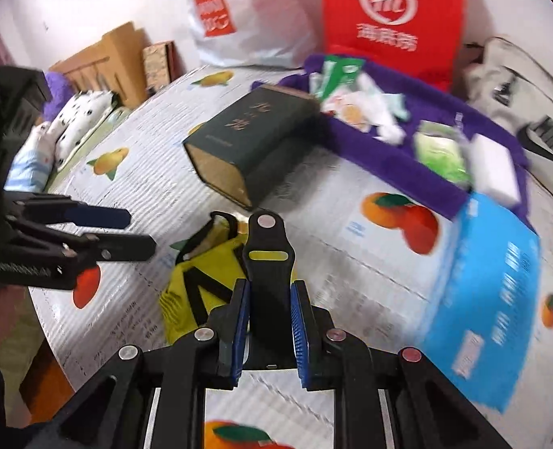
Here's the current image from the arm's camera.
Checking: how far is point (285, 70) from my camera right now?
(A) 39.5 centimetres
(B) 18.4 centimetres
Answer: A
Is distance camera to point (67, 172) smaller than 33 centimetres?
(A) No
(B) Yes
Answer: A
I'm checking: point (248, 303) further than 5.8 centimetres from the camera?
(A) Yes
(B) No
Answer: A
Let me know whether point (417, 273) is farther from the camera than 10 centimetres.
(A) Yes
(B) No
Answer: A
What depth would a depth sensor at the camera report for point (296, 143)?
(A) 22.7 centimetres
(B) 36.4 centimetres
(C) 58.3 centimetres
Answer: A
